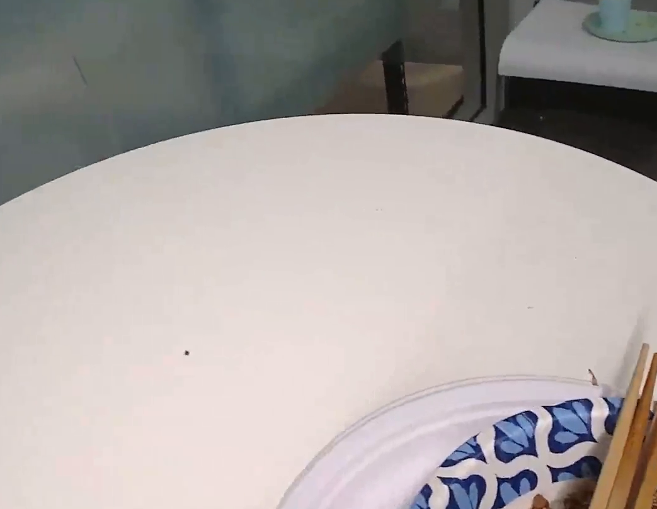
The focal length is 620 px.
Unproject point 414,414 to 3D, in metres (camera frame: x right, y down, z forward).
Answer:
(0.049, 0.083, 0.329)

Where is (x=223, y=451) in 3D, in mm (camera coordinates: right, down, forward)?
(-59, 117, 355)

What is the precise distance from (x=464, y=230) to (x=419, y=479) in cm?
22.2

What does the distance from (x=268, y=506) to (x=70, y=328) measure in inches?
9.58

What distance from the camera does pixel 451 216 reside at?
0.501m

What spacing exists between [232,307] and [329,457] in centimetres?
17.6

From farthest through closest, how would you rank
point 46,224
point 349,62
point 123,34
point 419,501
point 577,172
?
point 349,62
point 123,34
point 46,224
point 577,172
point 419,501

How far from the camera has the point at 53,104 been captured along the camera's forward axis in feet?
2.687

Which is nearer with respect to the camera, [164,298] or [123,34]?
[164,298]

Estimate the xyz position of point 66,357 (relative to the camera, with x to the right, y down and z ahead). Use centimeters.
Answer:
(-19.8, 7.3, 44.3)

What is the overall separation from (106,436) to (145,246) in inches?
8.27

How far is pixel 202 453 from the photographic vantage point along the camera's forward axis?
1.167 feet

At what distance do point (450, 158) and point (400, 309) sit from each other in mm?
190

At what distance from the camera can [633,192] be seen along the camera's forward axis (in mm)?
489

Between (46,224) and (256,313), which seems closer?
(256,313)

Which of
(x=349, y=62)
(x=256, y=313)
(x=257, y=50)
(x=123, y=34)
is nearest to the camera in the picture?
(x=256, y=313)

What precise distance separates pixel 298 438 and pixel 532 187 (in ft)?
0.937

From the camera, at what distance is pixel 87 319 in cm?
47.6

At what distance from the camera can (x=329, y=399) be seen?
37.6cm

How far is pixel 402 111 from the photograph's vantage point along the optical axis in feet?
6.018

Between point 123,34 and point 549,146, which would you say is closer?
point 549,146

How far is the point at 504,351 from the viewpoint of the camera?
386 millimetres

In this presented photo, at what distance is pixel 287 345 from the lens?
0.419 metres
